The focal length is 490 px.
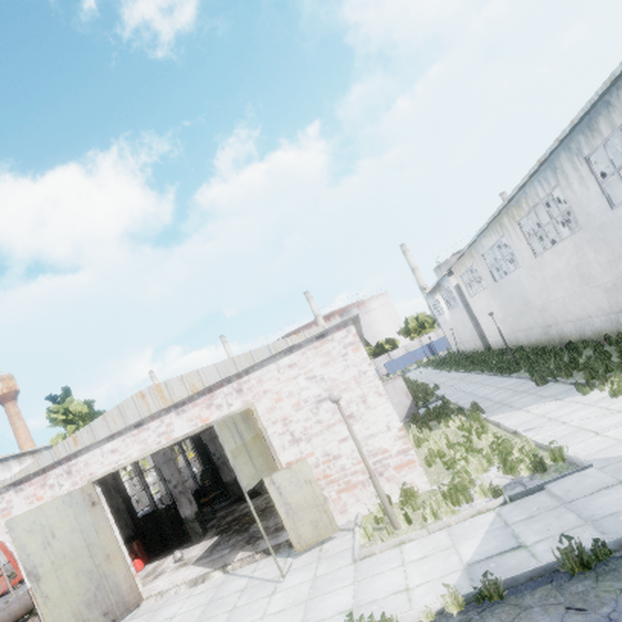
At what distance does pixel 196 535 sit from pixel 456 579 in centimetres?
1403

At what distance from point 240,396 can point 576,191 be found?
1537cm

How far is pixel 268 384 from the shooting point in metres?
13.5

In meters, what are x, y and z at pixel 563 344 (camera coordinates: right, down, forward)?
(13.55, 2.13, 28.01)

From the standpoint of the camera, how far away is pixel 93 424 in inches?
540

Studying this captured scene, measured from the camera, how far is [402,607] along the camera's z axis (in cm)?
734

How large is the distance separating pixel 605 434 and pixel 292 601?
25.8 feet

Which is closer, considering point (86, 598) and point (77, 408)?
point (86, 598)

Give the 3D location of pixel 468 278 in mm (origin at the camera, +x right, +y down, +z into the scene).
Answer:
(13146, -2268, 43794)

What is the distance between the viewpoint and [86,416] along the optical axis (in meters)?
27.6

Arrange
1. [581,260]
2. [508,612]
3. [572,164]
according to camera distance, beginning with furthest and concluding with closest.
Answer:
[581,260] > [572,164] > [508,612]

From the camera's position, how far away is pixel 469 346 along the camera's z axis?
2015 inches

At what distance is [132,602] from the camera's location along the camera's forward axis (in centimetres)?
1289

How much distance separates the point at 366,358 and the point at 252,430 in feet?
11.9

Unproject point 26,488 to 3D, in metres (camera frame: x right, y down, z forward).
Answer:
(-8.94, 5.61, 14.00)

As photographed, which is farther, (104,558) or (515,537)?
(104,558)

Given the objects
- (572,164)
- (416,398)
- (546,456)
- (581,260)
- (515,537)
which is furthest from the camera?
(416,398)

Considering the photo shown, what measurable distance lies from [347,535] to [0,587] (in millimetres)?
28226

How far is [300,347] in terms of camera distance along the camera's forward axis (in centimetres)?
1355

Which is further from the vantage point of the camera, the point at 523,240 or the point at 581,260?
the point at 523,240

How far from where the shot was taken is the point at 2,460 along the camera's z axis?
41.2 metres

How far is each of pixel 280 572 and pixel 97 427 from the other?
7.06 metres

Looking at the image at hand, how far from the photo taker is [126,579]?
13088 millimetres
